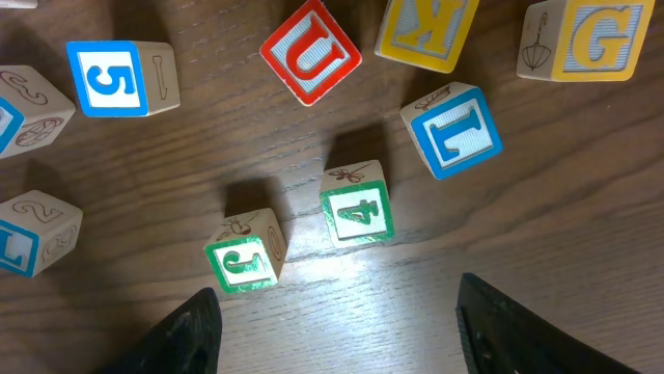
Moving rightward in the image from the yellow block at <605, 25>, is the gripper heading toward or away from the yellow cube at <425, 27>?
away from

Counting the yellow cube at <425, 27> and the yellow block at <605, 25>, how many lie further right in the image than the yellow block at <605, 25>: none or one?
none

